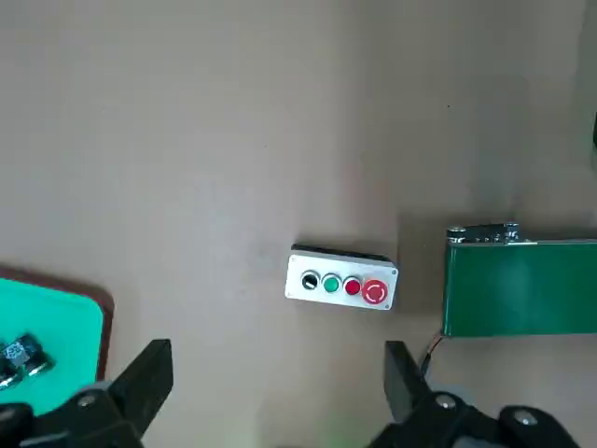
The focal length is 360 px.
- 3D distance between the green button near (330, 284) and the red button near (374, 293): 6.7 cm
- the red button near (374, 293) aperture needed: 3.8 cm
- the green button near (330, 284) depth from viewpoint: 55.5 cm
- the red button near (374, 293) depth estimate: 54.5 cm
